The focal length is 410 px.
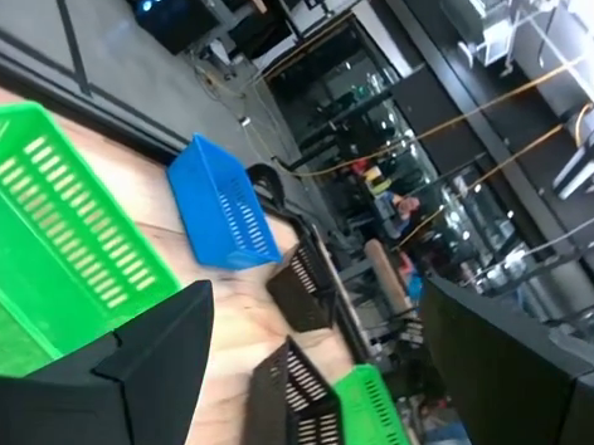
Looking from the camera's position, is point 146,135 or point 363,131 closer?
point 146,135

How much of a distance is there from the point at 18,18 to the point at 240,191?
6.544 ft

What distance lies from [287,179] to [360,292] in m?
2.28

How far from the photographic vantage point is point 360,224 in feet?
17.87

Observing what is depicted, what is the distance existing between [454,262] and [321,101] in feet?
8.48

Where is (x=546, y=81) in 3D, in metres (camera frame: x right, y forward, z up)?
(2.705, 4.524, 1.537)

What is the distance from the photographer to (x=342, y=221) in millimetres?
5581

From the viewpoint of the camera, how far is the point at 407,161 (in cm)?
478.6

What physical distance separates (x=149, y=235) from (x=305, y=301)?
0.23 meters

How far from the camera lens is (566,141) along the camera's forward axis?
4.53 m

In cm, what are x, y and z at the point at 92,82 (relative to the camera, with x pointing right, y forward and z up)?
(-110.3, 214.1, 75.5)

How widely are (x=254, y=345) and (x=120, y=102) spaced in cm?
224.3

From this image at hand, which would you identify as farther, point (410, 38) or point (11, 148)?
point (410, 38)

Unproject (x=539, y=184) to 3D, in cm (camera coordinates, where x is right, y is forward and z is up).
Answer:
(264.2, 455.2, 41.8)

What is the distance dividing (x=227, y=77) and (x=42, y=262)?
4868mm

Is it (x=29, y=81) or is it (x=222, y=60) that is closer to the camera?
(x=29, y=81)

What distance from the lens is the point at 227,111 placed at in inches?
166.58

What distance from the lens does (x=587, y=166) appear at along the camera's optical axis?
3.72m

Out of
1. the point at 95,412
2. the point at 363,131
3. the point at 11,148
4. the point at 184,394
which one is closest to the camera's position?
the point at 95,412

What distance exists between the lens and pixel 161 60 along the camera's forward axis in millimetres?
3235

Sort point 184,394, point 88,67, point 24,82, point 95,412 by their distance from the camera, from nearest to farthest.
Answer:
point 95,412, point 184,394, point 24,82, point 88,67

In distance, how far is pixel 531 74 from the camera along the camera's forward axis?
184.06 inches

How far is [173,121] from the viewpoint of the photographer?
2.84 meters
